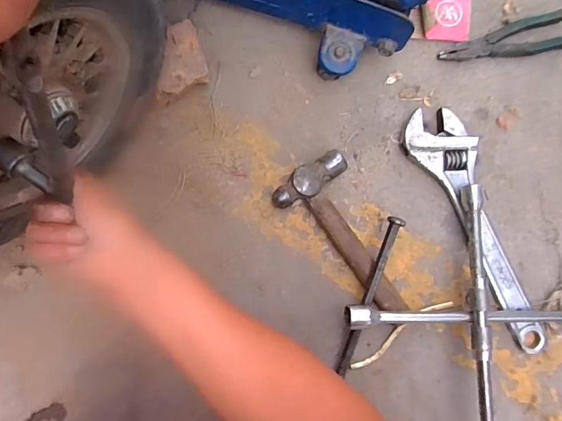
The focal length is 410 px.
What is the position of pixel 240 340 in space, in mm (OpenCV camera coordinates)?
(-31, 100, 314)

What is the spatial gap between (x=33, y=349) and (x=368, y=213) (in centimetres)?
50.1

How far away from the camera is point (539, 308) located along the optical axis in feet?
1.92

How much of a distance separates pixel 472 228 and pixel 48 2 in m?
0.53

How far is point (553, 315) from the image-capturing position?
562 mm

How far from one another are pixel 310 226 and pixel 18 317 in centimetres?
42.0

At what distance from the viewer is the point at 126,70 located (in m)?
0.44

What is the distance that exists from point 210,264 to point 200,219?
0.06 metres

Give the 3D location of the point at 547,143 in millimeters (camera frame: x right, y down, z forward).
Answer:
(378, -95, 599)

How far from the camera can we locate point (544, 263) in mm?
585

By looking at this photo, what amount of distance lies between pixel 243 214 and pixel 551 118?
0.46m

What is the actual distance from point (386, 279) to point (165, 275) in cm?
33.8

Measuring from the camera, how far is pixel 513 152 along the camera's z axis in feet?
1.95

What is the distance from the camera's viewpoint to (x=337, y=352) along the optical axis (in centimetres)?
56.3

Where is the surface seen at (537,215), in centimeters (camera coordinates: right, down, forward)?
(35.7, 0.7, 58.7)

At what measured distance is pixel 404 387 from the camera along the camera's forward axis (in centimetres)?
57.0

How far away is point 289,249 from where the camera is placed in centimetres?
56.9

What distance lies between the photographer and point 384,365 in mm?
572
